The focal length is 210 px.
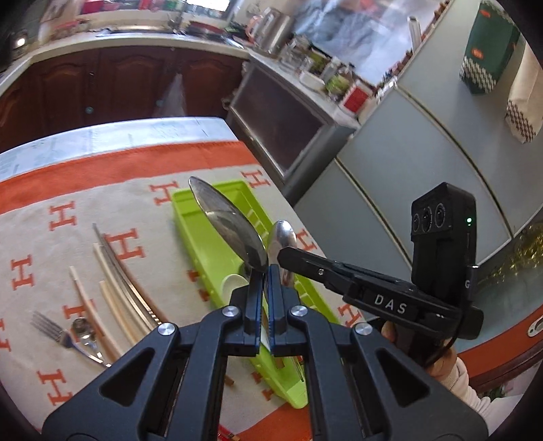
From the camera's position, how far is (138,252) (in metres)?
0.235

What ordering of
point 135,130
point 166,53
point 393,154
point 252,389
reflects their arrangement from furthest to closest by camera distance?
point 166,53
point 393,154
point 135,130
point 252,389

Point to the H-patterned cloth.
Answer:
(41, 244)

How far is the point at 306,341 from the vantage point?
6.6cm

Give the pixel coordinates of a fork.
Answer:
(51, 327)

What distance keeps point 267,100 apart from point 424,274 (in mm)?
913

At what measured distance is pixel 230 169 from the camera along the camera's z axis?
0.399 meters

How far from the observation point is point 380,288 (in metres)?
0.097

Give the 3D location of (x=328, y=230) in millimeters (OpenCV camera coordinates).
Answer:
(228, 62, 734)

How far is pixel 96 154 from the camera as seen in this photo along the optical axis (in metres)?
0.281

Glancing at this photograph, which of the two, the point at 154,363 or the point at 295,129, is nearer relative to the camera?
the point at 154,363

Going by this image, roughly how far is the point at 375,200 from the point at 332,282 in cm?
54.9

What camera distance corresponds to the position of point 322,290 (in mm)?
322

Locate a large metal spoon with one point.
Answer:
(227, 224)

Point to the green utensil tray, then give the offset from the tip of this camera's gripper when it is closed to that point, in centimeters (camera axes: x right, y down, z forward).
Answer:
(204, 244), offset (-8.7, 1.0, 15.4)

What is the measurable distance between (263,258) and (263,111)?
0.888 meters

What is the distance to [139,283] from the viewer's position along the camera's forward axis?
0.698 feet

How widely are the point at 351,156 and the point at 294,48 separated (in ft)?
2.193

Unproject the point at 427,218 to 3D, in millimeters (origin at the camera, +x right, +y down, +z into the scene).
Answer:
(115, 4, 116)

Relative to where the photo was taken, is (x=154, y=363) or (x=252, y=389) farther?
(x=252, y=389)

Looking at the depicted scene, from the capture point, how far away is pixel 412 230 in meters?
0.141
